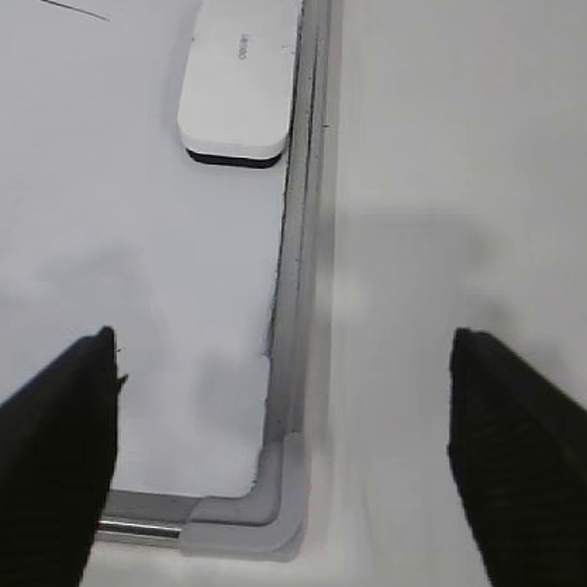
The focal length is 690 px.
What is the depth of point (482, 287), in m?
0.36
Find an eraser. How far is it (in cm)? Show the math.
Position in the image: (240, 78)
Endpoints: (184, 69), (293, 83)
Apparent span = √((293 - 184)² + (83 - 69)²) = 110 px
Real span ≈ 6.1 cm
Distance = focal length × real span / apparent span = 690 × 6.1 / 110 = 38.3 cm
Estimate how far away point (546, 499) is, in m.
0.08
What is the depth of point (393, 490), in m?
0.30
